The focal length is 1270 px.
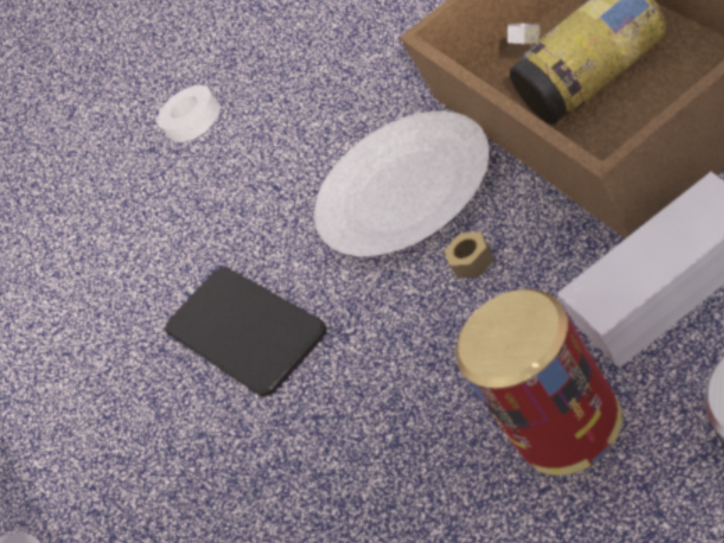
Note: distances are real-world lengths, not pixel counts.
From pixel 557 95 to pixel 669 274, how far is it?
0.745ft

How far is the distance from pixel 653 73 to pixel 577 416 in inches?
14.53

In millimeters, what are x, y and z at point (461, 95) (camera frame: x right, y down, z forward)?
(83, -147, 1054)

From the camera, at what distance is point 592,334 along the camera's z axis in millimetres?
859

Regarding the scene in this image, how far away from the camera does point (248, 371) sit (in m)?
1.02

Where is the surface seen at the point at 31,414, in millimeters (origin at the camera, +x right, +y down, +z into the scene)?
(-285, 123, 1132)

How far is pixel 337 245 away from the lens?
3.468 ft

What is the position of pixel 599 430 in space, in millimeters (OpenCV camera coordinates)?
(150, 101, 798)

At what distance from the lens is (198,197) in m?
1.23

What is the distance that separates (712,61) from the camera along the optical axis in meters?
1.00

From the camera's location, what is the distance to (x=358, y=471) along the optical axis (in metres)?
0.91

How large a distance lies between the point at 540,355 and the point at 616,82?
1.228ft

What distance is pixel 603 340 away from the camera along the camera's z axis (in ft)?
2.73

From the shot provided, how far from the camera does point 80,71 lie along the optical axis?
151.0cm

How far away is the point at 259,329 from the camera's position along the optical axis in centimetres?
104.7
